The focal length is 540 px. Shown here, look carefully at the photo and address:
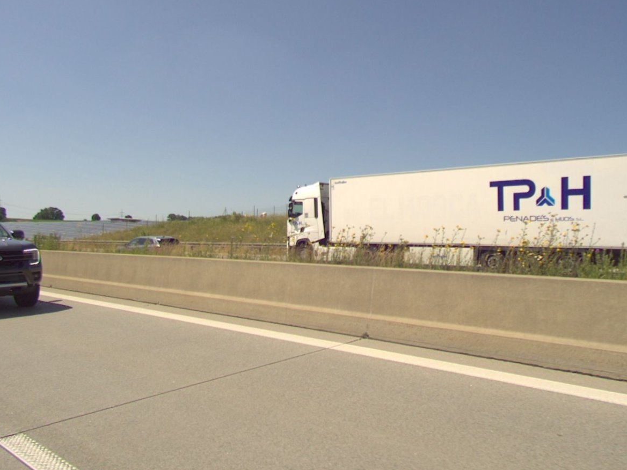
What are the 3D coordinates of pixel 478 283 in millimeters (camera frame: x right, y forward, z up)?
(1880, 6067, -529)

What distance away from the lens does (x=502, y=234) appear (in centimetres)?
649

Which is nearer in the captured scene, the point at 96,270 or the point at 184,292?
the point at 184,292

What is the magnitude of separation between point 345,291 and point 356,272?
0.97ft

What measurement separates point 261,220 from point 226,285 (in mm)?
42794

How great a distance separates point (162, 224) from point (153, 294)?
1971 inches

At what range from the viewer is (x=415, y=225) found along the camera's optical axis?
71.1 feet

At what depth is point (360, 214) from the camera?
24.7 metres

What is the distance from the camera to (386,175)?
22.8 m

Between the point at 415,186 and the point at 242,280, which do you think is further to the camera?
the point at 415,186

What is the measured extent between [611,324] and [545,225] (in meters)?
2.03

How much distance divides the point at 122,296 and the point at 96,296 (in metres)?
1.09

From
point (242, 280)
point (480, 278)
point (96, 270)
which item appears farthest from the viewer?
point (96, 270)

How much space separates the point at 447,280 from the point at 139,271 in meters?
6.99

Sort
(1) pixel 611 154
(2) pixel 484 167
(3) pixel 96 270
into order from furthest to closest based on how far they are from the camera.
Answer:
(2) pixel 484 167 → (1) pixel 611 154 → (3) pixel 96 270

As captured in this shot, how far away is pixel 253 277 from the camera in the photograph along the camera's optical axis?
8711 mm

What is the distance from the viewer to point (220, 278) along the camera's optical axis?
924 centimetres

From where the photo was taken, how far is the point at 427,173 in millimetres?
21279

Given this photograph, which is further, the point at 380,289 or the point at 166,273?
the point at 166,273

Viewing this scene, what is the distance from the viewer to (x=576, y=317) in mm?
5322

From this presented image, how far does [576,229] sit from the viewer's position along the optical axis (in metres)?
6.10

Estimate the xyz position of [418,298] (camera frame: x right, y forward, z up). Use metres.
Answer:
(1.29, 6.55, -0.76)

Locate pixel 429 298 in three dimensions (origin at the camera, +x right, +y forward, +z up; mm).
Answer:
(1413, 6504, -750)
